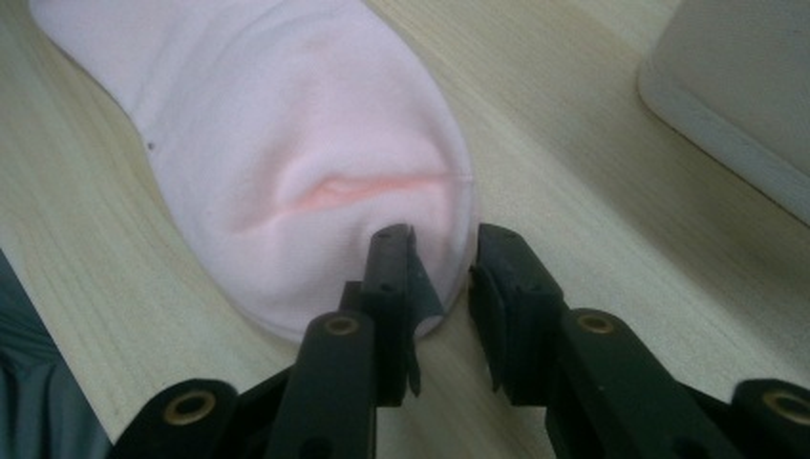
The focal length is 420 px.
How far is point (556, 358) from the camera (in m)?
0.068
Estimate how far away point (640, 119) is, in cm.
11.7
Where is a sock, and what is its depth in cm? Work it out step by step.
Position in the image: (277, 94)
Edge pixels: (167, 203), (402, 43)
Apparent span = sqrt((402 - 167)^2 + (203 - 43)^2) = 284 px
Real span: about 9.0 cm
Distance from the camera = focal length * real span / apparent span = 420 * 9.0 / 284 = 13.3 cm
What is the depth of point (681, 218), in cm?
10.9
